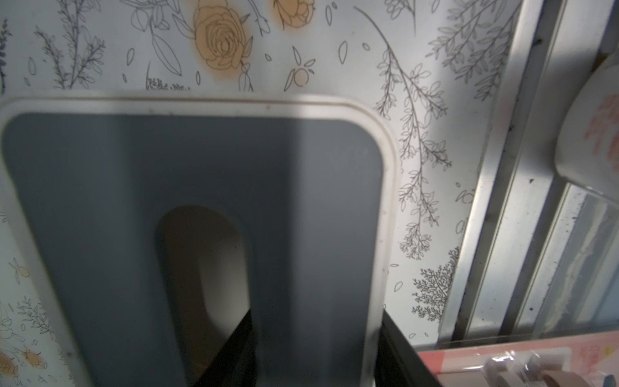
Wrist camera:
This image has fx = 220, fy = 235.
Q1. How far from the camera would you say the spot at pixel <321, 163> is?
A: 3.0 centimeters
B: 6.0 centimeters
A1. B: 6.0 centimeters

Q2. What's the camera's distance to the spot at pixel <56, 222>?
A: 9.7 centimeters
B: 6.8 centimeters
A2. B: 6.8 centimeters

Q3. What's the depth to the spot at pixel <564, 21>?
A: 4.0 centimeters
B: 2.5 centimeters
C: 9.8 centimeters
D: 6.2 centimeters
A3. C: 9.8 centimeters

Q4. Depth estimate for the spot at pixel <468, 310>, please.
A: 4.2 centimeters
B: 14.6 centimeters
C: 7.8 centimeters
A4. B: 14.6 centimeters

Q5. The spot at pixel <127, 45> — depth?
A: 5.2 centimeters
B: 11.3 centimeters
A5. B: 11.3 centimeters

Q6. Guess how far the spot at pixel <393, 362> is from the lens.
A: 9.9 centimeters
B: 6.3 centimeters
A6. B: 6.3 centimeters

Q7. Camera-to-spot at pixel <127, 321> range?
A: 15.8 centimeters
B: 7.8 centimeters
C: 3.9 centimeters
A7. B: 7.8 centimeters

